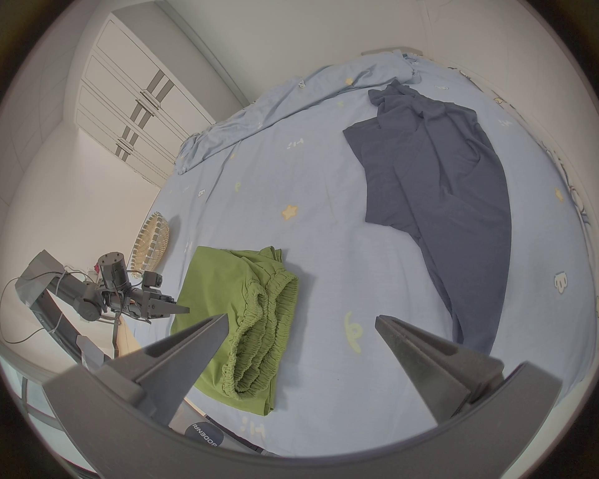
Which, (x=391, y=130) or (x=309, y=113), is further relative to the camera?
(x=309, y=113)

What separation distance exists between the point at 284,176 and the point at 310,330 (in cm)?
32.5

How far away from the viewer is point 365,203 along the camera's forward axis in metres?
0.251

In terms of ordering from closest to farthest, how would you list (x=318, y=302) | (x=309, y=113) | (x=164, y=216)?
1. (x=318, y=302)
2. (x=309, y=113)
3. (x=164, y=216)

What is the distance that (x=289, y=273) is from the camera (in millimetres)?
216

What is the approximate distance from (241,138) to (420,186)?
0.705 metres

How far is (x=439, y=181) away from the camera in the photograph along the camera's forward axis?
198mm

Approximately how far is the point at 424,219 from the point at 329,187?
0.570ft

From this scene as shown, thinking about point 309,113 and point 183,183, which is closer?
point 309,113

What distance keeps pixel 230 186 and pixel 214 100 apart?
122.7 cm

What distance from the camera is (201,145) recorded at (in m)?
0.791

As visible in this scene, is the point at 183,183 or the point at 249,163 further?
the point at 183,183

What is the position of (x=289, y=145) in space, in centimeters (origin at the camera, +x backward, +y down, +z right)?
(-42.3, -26.7, -2.7)

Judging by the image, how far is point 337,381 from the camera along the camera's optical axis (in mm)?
161

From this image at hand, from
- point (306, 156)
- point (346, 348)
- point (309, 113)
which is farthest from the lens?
point (309, 113)

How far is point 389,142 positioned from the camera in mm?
269

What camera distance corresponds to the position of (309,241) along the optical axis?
0.266 m

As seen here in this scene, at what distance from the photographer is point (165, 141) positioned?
3.789ft

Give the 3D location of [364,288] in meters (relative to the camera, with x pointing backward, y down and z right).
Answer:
(-0.199, 0.065, 0.085)

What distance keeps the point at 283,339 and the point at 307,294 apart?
0.071 m

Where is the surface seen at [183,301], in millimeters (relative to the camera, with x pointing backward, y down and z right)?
(-263, 122, -226)

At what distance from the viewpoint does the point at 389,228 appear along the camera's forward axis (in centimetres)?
21.7

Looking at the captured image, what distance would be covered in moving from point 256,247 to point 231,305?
0.122 metres
